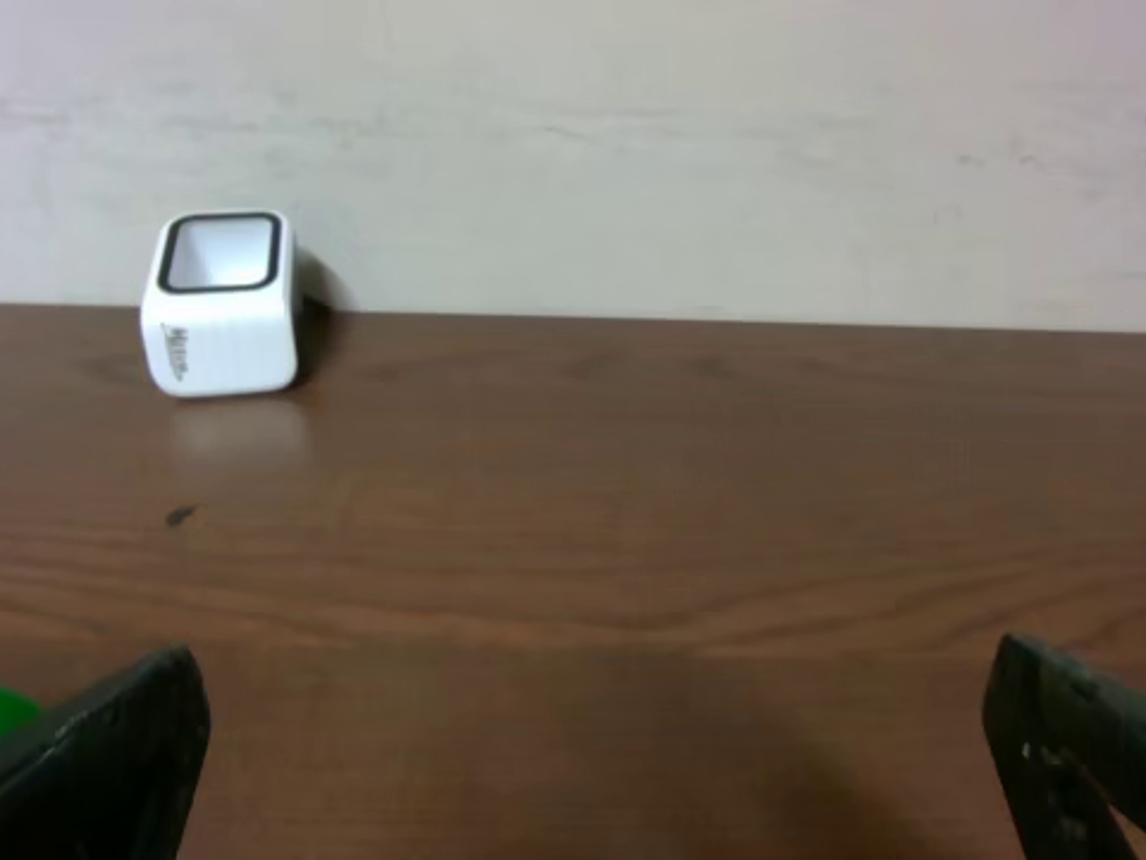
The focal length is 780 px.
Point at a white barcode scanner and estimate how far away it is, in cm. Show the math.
Pixel: (220, 290)
Endpoints: (142, 303), (297, 303)
Span in pixels = 297 - 142 = 155 px
Physical span ~ 9.0 cm
Depth = focal length * physical span / span in pixels = 780 * 9.0 / 155 = 45.3 cm
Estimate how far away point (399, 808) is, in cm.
25.6
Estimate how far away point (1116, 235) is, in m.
0.573
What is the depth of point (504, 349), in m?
0.557
